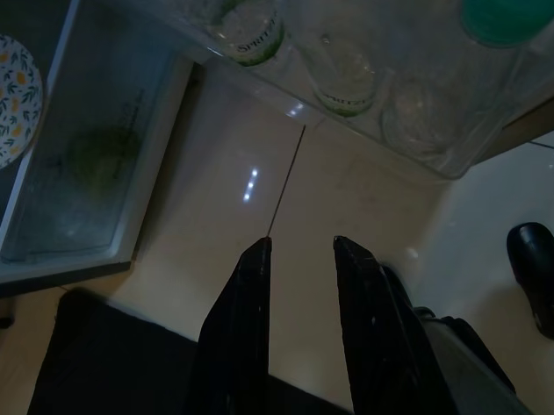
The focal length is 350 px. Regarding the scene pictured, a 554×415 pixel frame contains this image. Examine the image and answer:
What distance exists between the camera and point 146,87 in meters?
0.600

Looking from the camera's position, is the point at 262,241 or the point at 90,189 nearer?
the point at 262,241

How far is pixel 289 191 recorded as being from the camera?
0.685 metres

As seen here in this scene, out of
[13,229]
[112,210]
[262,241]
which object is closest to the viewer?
[262,241]

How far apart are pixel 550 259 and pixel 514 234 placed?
6.1cm

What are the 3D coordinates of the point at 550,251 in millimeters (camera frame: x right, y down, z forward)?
(439, 71, 557)

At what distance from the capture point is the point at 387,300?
7.5 centimetres

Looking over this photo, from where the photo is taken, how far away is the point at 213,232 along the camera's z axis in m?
0.713

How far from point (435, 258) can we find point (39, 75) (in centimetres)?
64.7

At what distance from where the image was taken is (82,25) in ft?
1.425

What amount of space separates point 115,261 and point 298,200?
13.97 inches

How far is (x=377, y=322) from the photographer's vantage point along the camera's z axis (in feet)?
0.232

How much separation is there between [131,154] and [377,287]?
61.5 cm

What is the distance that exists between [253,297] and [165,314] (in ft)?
2.351

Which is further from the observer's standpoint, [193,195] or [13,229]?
[193,195]

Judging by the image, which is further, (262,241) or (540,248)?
(540,248)

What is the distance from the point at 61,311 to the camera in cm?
75.4

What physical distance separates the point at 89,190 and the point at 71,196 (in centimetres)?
3.5

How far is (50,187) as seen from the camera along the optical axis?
0.463 meters

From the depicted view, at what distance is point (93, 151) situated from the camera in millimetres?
528

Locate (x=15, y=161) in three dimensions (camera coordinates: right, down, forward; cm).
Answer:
(-31.4, -5.5, 41.8)

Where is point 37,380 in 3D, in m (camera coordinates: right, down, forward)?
(-0.535, 0.386, 0.776)

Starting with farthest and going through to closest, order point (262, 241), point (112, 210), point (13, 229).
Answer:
1. point (112, 210)
2. point (13, 229)
3. point (262, 241)
